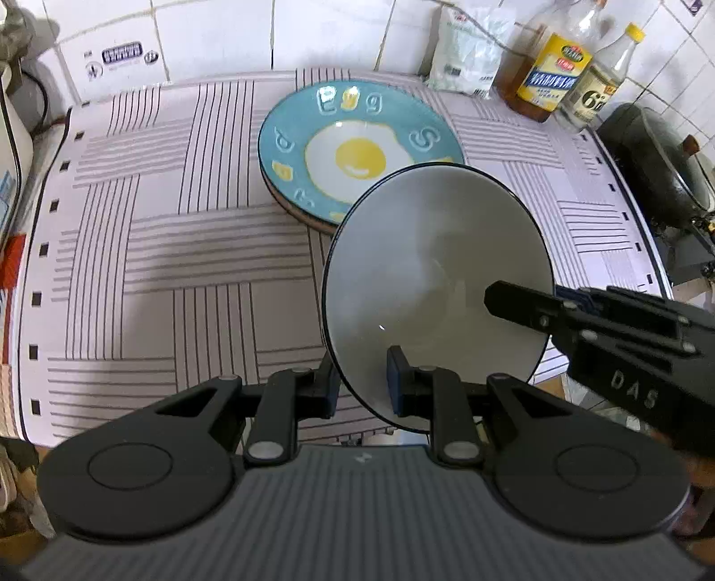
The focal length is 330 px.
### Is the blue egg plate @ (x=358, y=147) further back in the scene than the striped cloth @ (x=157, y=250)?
yes

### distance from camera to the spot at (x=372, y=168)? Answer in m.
approximately 0.311 m

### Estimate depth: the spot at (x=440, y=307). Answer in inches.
approximately 6.7 in

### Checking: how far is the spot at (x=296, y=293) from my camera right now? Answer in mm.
approximately 275 mm

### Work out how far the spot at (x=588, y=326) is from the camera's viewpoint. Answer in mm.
approximately 102 mm

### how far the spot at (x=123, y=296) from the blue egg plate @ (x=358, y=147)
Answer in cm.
approximately 26.5 cm

